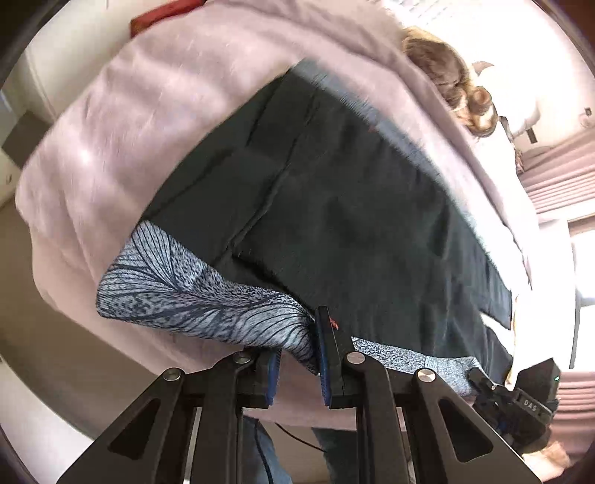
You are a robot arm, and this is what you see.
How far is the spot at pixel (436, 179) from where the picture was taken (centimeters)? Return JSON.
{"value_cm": 34.4}
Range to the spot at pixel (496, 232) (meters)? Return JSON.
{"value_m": 0.470}
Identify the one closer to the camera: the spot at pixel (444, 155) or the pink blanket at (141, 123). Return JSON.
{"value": "pink blanket at (141, 123)"}
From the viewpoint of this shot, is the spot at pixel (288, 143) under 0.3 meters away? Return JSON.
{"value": true}
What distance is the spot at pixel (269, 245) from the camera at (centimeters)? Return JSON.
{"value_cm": 18.3}
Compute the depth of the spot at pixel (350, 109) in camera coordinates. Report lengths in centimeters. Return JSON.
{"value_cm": 27.4}
